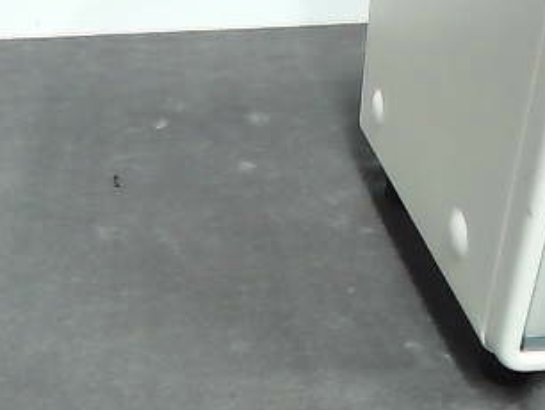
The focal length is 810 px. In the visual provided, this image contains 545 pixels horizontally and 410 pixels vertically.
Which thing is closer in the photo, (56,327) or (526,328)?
(526,328)

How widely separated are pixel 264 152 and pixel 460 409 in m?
0.241

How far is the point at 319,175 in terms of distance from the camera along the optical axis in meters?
0.474

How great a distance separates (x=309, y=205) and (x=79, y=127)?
0.182 metres

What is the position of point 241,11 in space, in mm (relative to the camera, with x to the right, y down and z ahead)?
(-28, -167, 717)

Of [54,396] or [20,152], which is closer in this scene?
[54,396]

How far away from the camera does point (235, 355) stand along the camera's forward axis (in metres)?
0.328

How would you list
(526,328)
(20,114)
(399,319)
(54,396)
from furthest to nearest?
1. (20,114)
2. (399,319)
3. (54,396)
4. (526,328)

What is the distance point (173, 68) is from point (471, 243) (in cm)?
38.9

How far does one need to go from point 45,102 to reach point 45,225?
0.177m

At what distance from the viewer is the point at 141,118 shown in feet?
1.801

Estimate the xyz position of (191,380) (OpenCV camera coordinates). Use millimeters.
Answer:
(-32, 69, 314)

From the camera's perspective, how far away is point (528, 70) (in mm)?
245

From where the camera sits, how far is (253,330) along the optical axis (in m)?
0.343

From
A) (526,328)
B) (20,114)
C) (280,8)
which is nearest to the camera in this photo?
(526,328)

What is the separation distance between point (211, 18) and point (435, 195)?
431 mm

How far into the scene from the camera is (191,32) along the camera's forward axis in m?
0.714

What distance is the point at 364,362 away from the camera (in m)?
0.325

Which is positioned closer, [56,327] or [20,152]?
[56,327]

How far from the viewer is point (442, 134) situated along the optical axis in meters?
0.322

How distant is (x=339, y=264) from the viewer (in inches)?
15.35

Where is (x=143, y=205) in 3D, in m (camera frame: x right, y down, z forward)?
(-0.071, 0.000, 0.442)

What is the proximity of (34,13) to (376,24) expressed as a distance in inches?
14.99
